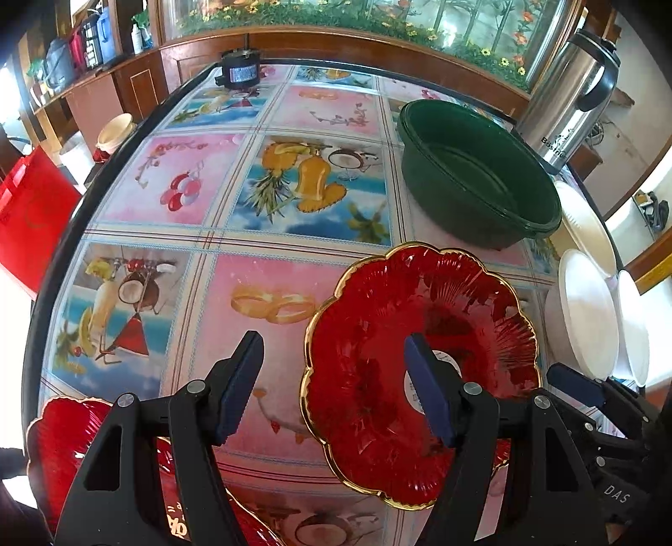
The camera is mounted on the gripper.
Along the camera's viewing axis, the spot at column 237, row 255 is 17.2 cm out.
The photo places the spot at column 441, row 131 at a depth of 23.8 cm.
From the lens, the spot at column 453, row 212 is about 17.5 cm away.
The distance separating the spot at column 394, row 84 and the spot at column 237, row 255 is roughly 39.9 cm.
The spot at column 300, row 89 and the spot at column 453, row 212 are 28.8 cm apart.
